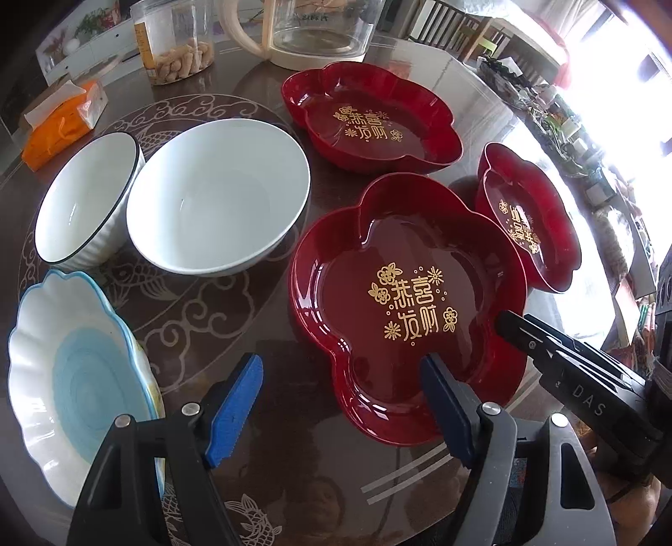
In the actual world, pixel 515,120 is how far from pixel 409,336?
A: 510 mm
B: 166 mm
C: 351 mm
D: 241 mm
A
Please compare pixel 318,75 and pixel 525,206 and say which is nearer to the camera.
A: pixel 318,75
B: pixel 525,206
A
Give the range difference of pixel 515,120 relative to pixel 396,455.
A: 107 mm
B: 189 mm
B
How do pixel 187,144 and pixel 410,216 compare, which is closer to the camera?
A: pixel 187,144
B: pixel 410,216
A
depth from camera for pixel 409,336
A: 321 mm
B: 174 mm
C: 51 mm
D: 95 mm
B
